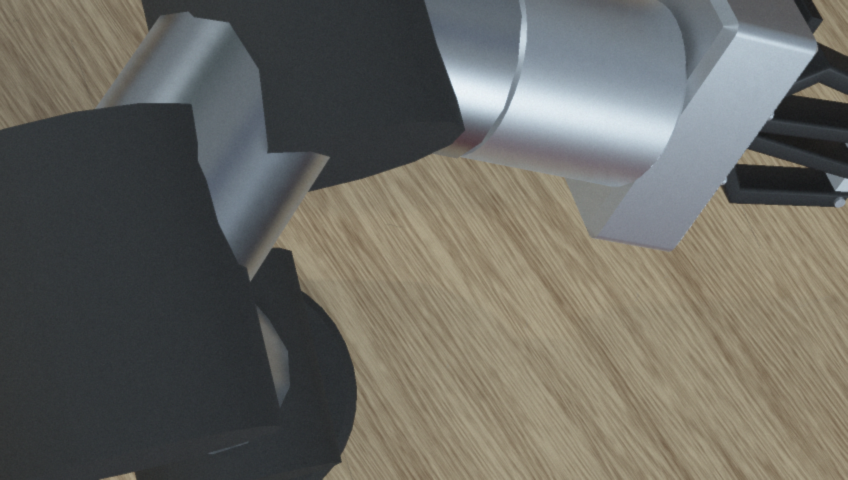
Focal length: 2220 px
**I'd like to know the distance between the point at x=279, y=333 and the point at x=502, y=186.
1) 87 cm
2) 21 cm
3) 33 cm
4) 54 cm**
2

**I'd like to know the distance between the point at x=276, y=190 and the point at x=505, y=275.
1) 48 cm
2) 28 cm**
1

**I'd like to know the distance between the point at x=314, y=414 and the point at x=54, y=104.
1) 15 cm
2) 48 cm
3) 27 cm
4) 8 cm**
3

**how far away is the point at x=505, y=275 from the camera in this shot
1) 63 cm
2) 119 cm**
2

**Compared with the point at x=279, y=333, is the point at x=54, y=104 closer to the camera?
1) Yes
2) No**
2

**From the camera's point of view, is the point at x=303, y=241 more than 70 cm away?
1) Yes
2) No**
1

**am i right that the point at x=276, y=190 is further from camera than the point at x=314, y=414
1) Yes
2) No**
2

